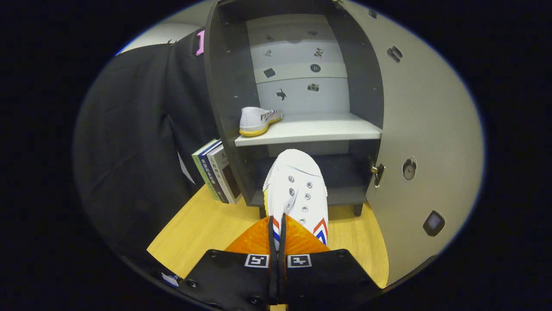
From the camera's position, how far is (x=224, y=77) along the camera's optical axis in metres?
0.256

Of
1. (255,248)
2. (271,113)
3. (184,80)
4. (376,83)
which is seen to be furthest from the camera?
(184,80)

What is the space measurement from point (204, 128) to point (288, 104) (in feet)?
1.702

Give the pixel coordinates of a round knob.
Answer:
(409, 168)

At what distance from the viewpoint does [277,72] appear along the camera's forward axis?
0.424m

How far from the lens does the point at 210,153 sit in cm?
39.3

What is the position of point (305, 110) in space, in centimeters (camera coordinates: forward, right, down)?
(49.7, 9.9, -21.8)

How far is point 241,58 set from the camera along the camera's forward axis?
32.2cm

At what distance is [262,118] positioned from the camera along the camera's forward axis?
0.330 metres

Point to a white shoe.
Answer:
(297, 190)

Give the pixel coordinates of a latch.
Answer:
(378, 171)

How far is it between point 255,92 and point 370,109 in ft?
1.261

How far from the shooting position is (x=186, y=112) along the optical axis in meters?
0.673

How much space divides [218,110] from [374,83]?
14.47 inches

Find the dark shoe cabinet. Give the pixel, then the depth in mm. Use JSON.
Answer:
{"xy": [224, 86], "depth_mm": 262}

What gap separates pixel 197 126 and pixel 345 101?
30.75 inches

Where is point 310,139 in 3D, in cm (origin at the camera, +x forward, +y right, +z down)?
(30.3, 6.8, -5.4)

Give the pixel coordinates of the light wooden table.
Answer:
(202, 229)

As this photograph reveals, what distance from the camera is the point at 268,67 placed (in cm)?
41.6

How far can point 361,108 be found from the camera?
353 mm

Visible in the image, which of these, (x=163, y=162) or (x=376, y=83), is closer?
(x=376, y=83)

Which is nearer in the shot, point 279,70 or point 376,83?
point 376,83
